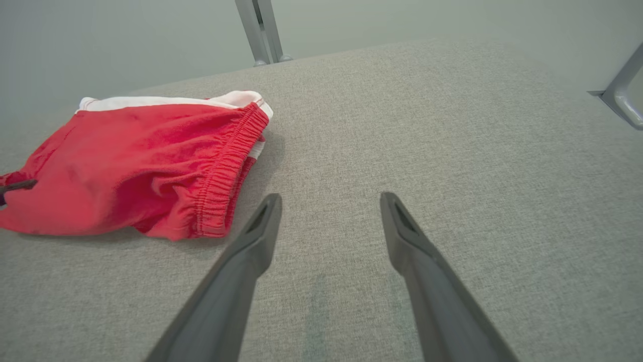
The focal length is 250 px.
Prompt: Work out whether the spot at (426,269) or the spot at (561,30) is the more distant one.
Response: the spot at (561,30)

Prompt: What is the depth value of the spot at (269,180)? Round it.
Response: ~21 centimeters

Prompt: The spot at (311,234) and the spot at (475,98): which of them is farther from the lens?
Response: the spot at (475,98)

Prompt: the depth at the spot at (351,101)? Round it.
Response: ~27 centimeters

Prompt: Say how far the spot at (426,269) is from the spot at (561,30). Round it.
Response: ~91 centimeters

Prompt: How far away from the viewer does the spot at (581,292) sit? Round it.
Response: ~14 centimeters

